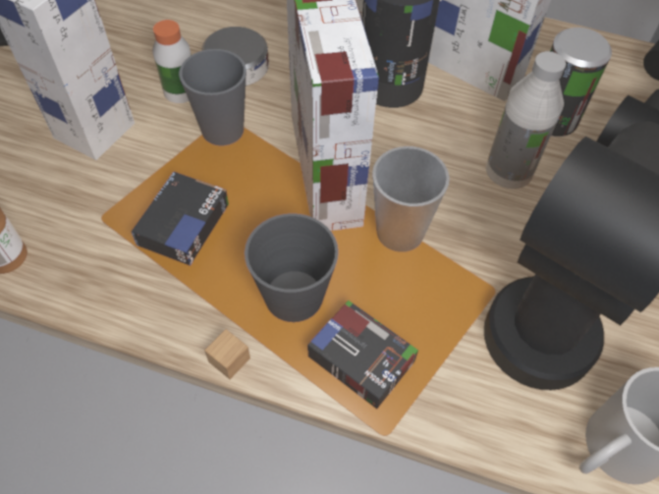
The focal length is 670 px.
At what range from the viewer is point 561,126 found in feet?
2.666

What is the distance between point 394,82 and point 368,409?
0.404 m

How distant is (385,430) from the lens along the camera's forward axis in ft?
2.050

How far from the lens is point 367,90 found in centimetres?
57.6

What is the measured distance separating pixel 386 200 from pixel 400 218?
2.7 centimetres

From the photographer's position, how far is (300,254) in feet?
2.272

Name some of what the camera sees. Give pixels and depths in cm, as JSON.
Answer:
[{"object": "bottle", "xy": [170, 59], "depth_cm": 79.4}, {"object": "box", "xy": [362, 354], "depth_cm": 63.5}, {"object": "can", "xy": [578, 74], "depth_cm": 74.3}]

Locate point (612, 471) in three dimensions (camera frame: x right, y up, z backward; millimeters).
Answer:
(256, -204, -598)

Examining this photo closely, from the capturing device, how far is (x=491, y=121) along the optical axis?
2.779 feet

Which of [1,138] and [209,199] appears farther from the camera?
[1,138]

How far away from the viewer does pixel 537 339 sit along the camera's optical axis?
620mm

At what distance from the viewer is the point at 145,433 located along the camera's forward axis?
131.7 centimetres

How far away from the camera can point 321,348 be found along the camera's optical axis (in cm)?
63.8

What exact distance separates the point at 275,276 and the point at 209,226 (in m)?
0.095

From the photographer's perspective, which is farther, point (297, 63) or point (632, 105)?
point (632, 105)

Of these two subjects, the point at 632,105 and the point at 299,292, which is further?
the point at 632,105

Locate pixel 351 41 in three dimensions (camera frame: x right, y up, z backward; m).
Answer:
(0.019, 0.181, -0.588)

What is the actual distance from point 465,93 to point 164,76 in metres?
0.383
